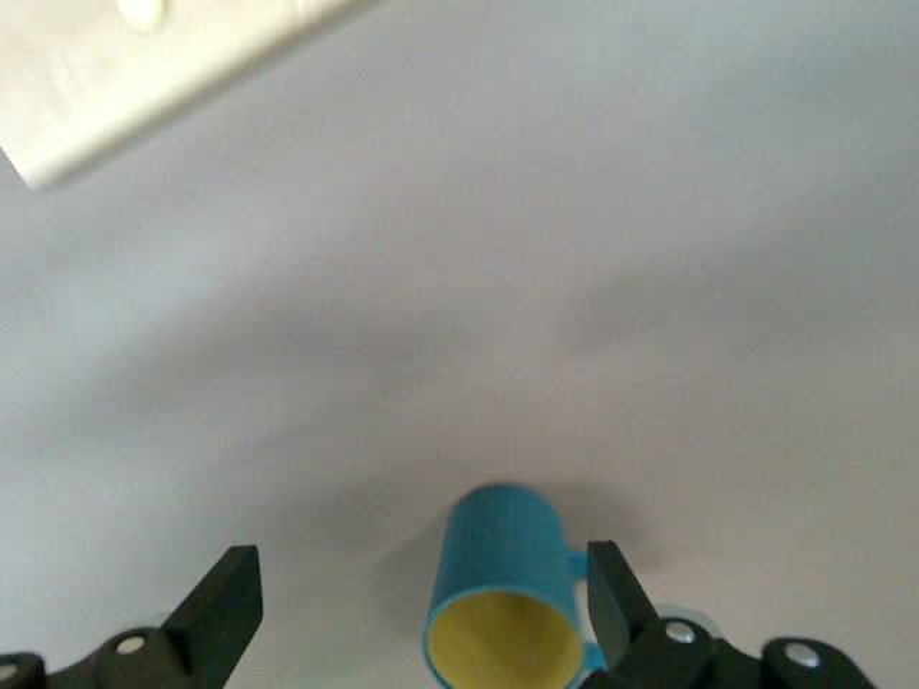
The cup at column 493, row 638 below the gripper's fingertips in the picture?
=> yes
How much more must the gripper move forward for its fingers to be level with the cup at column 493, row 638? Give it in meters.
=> 0.133 m
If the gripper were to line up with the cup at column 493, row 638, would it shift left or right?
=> right
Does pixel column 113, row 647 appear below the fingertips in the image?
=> yes
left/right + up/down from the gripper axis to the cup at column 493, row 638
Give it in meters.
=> right: 0.029 m / down: 0.120 m
